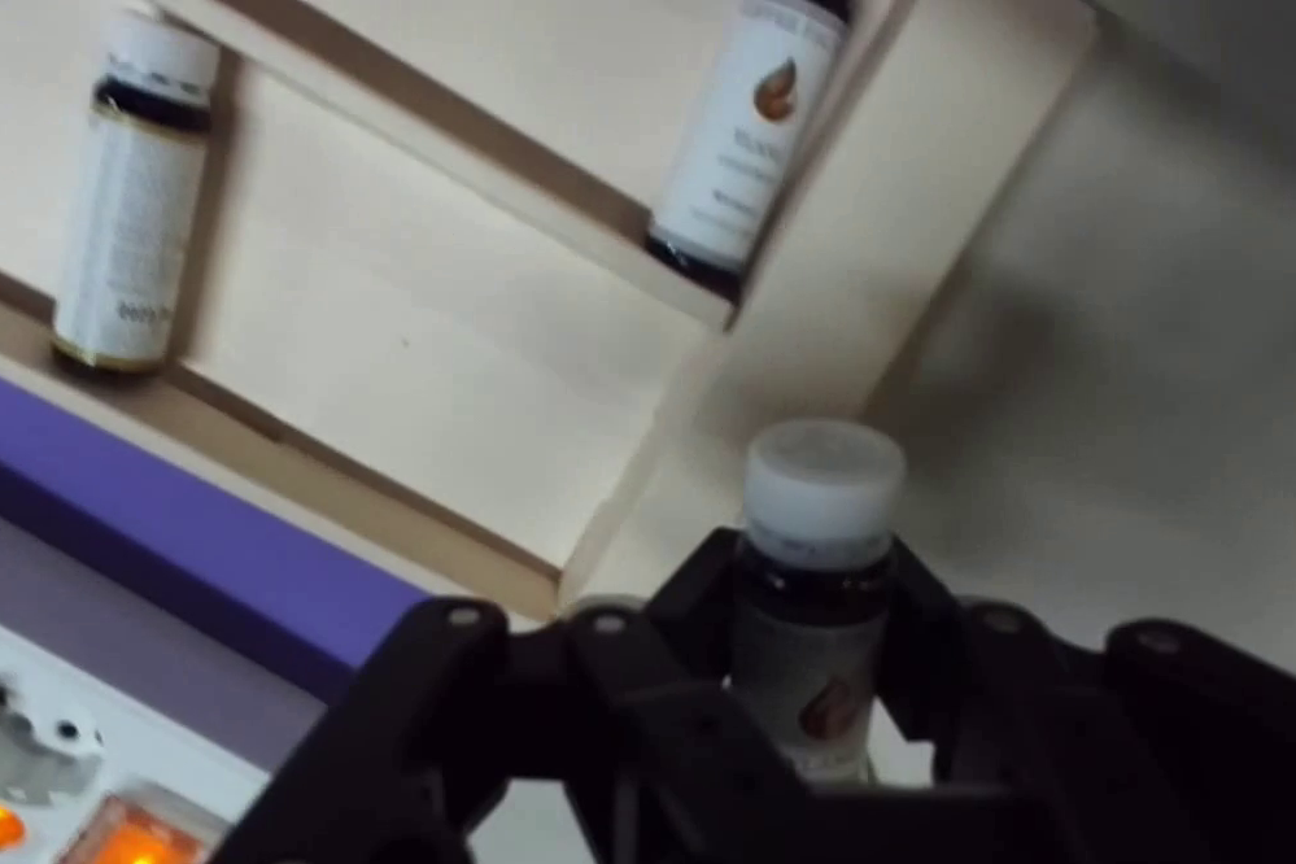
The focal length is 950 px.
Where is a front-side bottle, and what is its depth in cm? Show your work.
Pixel: (777, 60)
Edges: (700, 111), (792, 150)
Span in the image = sqrt((792 - 700)**2 + (150 - 111)**2) = 100 px
Physical span ~ 2.2 cm
Depth = focal length * physical span / span in the image = 950 * 2.2 / 100 = 20.9 cm
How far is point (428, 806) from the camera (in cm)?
9.1
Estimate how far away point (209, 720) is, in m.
0.244
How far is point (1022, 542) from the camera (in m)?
0.267
